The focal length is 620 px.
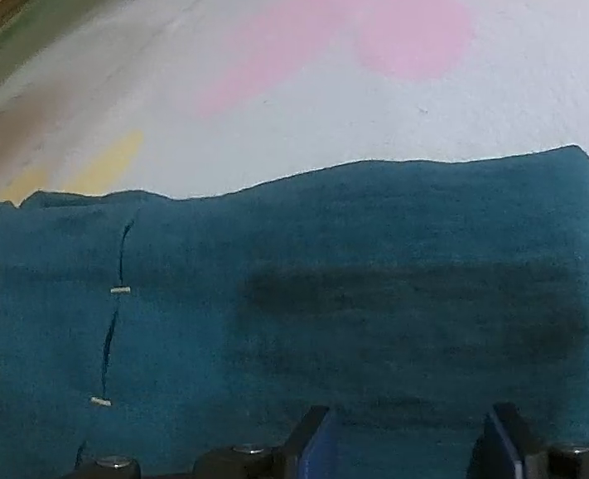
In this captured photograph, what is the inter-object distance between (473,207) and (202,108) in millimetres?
222

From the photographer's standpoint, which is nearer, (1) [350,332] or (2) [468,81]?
(1) [350,332]

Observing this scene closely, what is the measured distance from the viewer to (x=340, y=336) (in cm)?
17.5

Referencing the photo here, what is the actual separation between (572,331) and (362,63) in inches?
8.61

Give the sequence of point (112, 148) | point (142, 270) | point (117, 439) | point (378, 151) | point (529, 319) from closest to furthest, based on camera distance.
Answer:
point (529, 319) < point (117, 439) < point (142, 270) < point (378, 151) < point (112, 148)

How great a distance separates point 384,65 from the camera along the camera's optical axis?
1.027ft

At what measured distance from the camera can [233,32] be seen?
1.450 feet

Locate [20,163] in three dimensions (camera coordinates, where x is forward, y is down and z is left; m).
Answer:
(0.424, -0.058, 0.206)

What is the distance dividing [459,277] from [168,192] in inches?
6.86

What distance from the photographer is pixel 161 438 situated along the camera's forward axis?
178 mm

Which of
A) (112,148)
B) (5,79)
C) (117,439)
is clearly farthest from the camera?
(5,79)

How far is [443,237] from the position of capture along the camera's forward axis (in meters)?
0.177

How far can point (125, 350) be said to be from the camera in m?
0.205

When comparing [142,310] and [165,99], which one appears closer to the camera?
[142,310]

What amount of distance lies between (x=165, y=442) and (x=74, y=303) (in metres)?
0.077

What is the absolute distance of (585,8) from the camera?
0.292 meters

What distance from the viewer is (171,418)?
0.594 ft

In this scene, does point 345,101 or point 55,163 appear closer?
point 345,101

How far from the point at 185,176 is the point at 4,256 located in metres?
0.098

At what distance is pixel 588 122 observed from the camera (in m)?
0.223

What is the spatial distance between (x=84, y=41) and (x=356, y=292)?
0.551m

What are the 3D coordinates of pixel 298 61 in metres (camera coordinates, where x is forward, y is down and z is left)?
(0.355, -0.105, 0.000)

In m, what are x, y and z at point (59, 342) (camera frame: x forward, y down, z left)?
(0.220, 0.037, 0.091)
